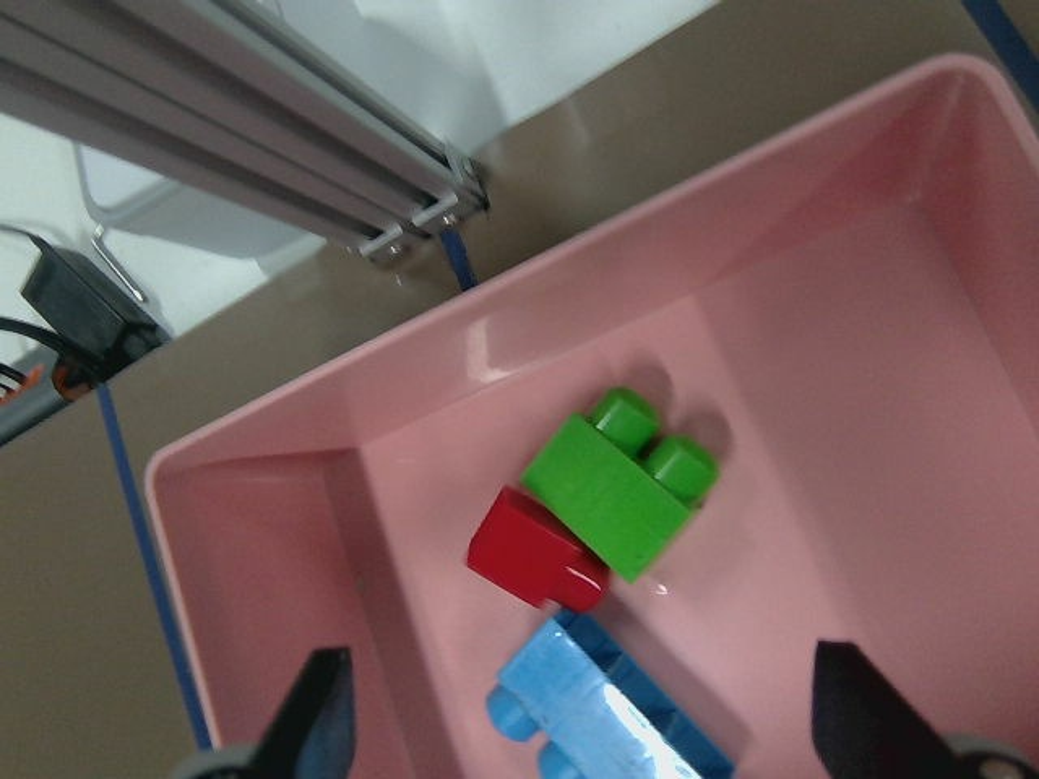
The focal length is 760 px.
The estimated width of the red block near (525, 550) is 3.6 centimetres.
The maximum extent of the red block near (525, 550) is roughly 5.8 centimetres.
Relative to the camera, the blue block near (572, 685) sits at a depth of 30.3 centimetres.
